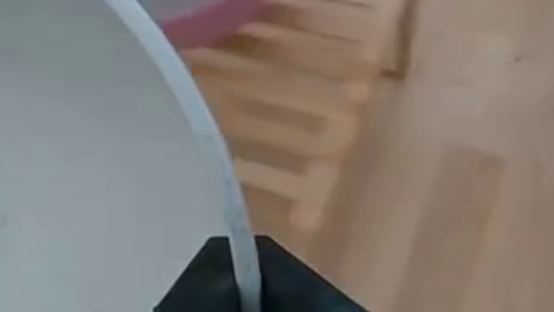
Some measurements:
- farther from camera (pixel column 68, row 124 vs pixel column 283, row 199): Pixel column 283, row 199.
- pixel column 490, row 279 depth (from camera): 45.4 cm.
- sensor-to-pixel column 103, row 268 distance: 12.0 cm.
- distance camera to pixel column 139, row 293: 11.7 cm.
- pixel column 389, row 279 camera depth: 46.4 cm.
- pixel column 492, row 174 camera range: 48.5 cm.
- 3D distance between pixel column 492, row 174 and pixel column 490, row 279: 8.4 cm.
